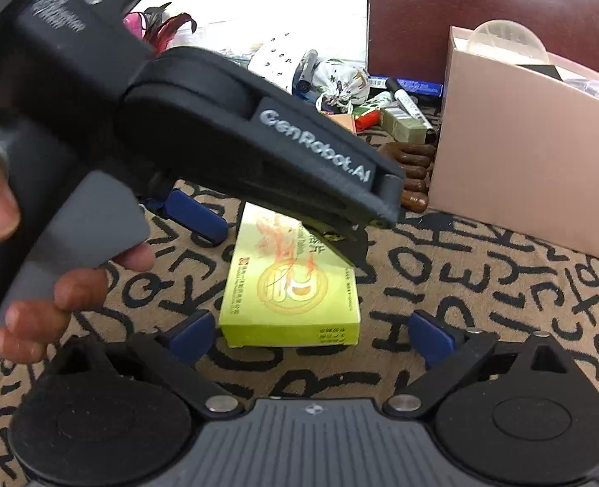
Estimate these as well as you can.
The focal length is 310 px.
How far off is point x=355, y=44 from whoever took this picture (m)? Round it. 0.41 m
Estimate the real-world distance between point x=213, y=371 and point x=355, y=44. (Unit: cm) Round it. 48 cm
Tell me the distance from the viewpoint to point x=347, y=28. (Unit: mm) 399 mm
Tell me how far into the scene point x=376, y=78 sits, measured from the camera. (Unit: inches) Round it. 15 in
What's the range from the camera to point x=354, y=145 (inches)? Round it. 4 in
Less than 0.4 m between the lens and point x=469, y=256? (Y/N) Y
